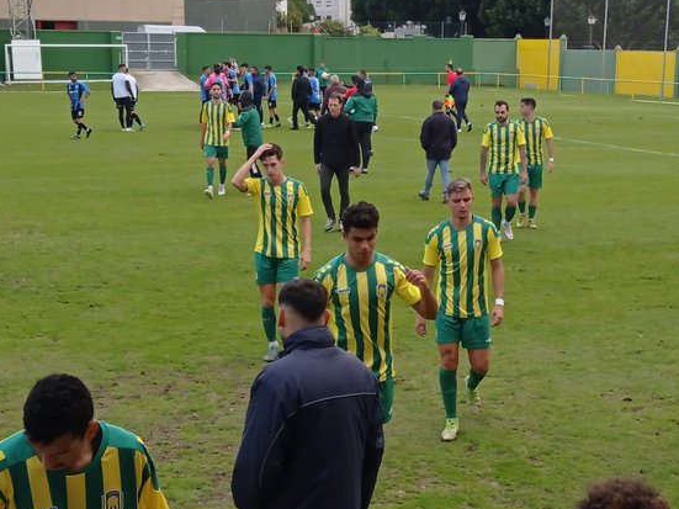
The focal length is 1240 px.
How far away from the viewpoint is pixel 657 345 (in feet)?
37.8

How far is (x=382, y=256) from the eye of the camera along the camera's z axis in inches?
297

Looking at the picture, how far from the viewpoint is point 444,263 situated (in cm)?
906

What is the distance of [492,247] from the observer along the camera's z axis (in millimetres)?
8997

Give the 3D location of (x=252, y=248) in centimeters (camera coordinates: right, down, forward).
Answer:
(-116, -7, 1667)

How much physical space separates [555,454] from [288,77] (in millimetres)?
54960

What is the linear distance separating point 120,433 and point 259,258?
7.03 m

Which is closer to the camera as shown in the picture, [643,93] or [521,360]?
[521,360]

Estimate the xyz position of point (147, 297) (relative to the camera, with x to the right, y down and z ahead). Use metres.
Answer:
(-2.09, 0.48, 13.63)

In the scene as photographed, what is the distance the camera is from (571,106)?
48.5m

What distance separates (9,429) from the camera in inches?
358

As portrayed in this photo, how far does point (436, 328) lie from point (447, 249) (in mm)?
626

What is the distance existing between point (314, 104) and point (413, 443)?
2835cm

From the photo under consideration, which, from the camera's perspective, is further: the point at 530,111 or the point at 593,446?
the point at 530,111

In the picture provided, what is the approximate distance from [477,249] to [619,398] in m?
1.96

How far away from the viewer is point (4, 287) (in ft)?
46.2

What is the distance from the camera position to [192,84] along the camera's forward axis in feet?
197

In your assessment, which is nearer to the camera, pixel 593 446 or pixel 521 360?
pixel 593 446

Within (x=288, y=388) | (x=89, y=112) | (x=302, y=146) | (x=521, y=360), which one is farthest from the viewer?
(x=89, y=112)

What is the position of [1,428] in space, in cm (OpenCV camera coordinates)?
(-249, 129, 918)

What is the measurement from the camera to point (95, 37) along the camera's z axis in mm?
62176

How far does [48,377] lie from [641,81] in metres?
56.3

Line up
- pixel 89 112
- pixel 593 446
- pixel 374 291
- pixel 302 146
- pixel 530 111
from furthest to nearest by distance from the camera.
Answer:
pixel 89 112 > pixel 302 146 > pixel 530 111 > pixel 593 446 > pixel 374 291
